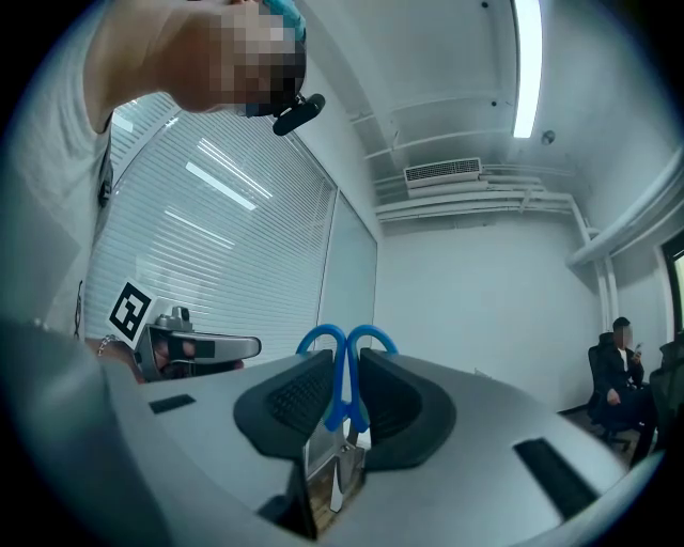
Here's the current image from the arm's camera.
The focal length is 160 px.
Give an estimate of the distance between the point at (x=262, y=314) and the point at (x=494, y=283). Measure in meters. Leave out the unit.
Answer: 2.31
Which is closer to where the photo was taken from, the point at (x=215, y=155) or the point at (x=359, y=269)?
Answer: point at (x=215, y=155)
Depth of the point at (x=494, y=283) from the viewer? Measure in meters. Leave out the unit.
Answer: 1.51
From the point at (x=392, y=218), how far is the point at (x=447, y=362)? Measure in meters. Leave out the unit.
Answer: 1.92
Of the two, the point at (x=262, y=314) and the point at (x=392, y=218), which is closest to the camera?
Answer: point at (x=262, y=314)
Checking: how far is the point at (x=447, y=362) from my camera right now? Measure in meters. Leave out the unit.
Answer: 1.52
